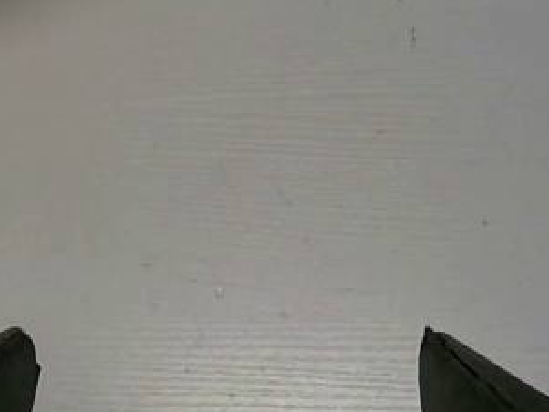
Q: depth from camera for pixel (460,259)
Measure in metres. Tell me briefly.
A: Pixel (460,259) is at a depth of 0.32 m.
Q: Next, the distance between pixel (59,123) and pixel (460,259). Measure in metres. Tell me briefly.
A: Pixel (59,123) and pixel (460,259) are 0.22 m apart.
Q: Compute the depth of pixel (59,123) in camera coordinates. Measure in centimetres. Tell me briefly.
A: In camera coordinates, pixel (59,123) has a depth of 39 cm.
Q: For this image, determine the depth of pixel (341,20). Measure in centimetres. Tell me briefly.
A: The depth of pixel (341,20) is 40 cm.
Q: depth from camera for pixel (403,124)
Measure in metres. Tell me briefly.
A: The camera is separated from pixel (403,124) by 0.36 m.
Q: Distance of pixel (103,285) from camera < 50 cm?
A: Yes
